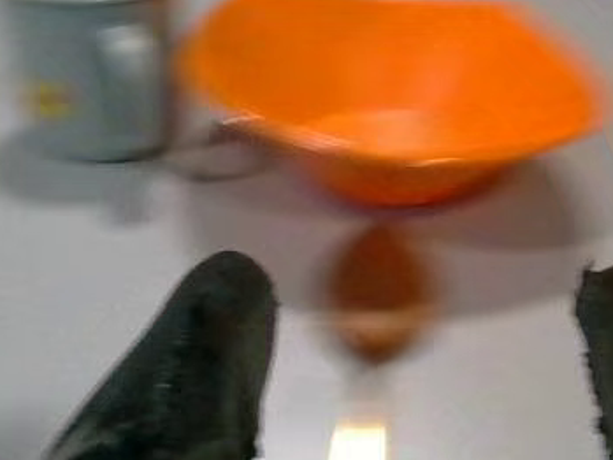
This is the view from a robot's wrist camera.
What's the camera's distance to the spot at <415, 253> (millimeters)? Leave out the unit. 287
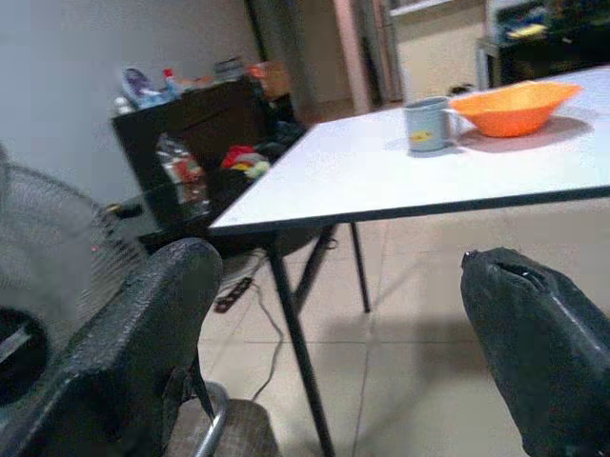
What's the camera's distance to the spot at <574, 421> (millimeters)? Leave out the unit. 64
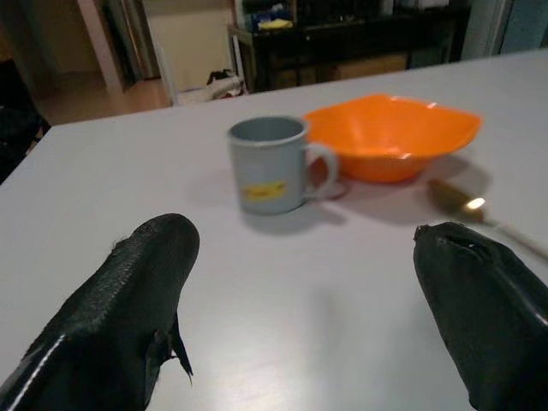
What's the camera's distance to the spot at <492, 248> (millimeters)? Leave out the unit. 75
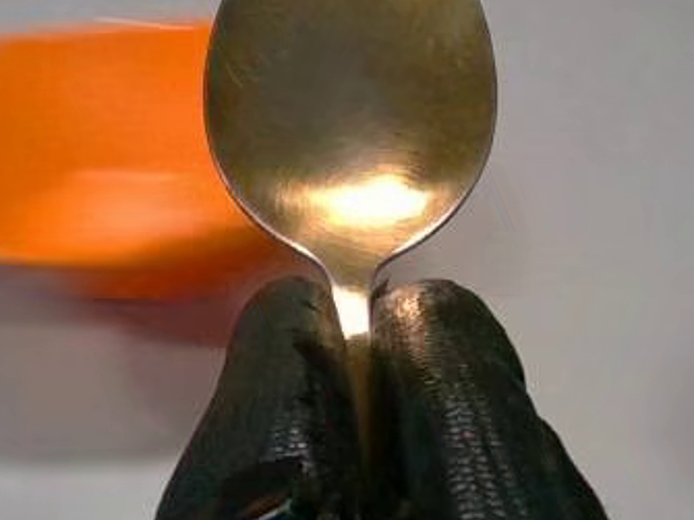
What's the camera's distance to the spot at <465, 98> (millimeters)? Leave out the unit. 123
